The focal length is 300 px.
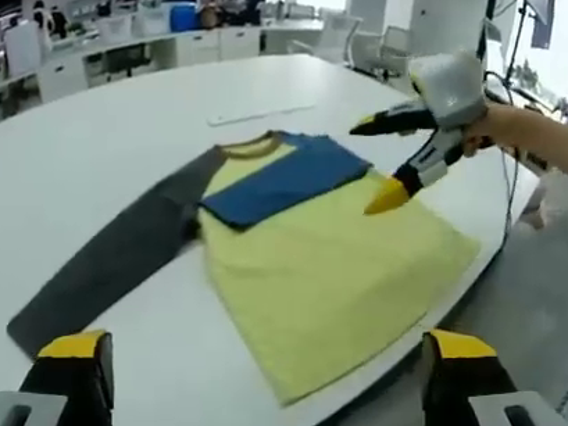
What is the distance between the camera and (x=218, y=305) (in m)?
0.301

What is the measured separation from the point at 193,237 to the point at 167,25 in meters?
2.443

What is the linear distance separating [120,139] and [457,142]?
2.061ft

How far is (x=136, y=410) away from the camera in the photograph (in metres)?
0.201

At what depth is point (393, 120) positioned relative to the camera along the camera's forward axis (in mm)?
356

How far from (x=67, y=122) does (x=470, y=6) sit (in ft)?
17.687

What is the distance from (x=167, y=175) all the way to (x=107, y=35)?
2140 millimetres

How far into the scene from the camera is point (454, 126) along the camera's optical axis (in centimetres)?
26.3

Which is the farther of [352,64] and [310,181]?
[352,64]

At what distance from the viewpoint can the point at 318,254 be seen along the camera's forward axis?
36.7cm

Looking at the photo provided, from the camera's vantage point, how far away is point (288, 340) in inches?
10.89

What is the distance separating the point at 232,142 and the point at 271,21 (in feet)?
9.830

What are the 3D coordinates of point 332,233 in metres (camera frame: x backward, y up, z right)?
(-0.396, -0.028, 0.066)

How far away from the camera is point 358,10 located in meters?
3.685

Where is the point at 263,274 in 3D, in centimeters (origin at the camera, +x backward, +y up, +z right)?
(-33.8, -7.1, -2.4)

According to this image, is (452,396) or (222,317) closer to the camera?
(452,396)

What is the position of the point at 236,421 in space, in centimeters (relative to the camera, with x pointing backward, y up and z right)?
(-21.1, -18.5, -3.9)

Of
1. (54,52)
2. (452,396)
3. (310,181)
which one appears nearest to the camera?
(452,396)

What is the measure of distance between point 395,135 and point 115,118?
710mm

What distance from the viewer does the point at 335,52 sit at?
232.7cm

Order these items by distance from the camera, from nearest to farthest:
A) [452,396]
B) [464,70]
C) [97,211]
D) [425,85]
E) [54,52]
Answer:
[452,396]
[464,70]
[425,85]
[97,211]
[54,52]

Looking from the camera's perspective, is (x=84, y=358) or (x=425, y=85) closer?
(x=84, y=358)

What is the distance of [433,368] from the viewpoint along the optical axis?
3.21 inches
